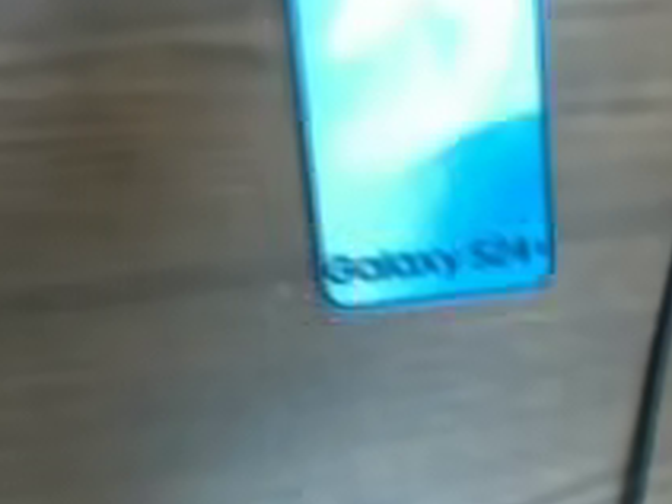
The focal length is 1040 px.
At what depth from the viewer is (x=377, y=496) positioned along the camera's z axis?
1.153ft

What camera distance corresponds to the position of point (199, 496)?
0.348 meters

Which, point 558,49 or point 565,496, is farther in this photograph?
point 565,496

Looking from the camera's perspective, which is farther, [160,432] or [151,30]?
[160,432]

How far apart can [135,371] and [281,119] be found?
93 millimetres

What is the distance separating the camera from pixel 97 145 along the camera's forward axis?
1.046ft

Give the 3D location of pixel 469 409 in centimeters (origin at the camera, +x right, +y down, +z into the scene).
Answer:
(4.6, 5.3, 34.5)

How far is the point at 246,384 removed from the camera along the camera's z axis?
1.114ft

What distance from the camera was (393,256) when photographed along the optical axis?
324 mm

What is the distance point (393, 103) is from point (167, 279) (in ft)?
0.291

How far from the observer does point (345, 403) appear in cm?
34.3

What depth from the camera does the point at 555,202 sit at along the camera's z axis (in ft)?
1.080

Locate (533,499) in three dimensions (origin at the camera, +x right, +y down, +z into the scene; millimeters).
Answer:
(70, 86, 355)

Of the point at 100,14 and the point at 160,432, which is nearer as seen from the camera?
the point at 100,14

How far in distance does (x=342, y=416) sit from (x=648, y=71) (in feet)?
0.488

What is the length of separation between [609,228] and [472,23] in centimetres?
8.1

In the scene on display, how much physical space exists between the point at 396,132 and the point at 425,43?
0.028 m

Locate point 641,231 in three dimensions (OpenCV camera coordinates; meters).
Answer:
(0.101, -0.007, 0.333)

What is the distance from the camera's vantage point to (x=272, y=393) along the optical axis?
34.1 cm

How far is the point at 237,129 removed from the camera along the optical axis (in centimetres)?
31.9

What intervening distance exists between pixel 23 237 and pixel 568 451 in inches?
7.48
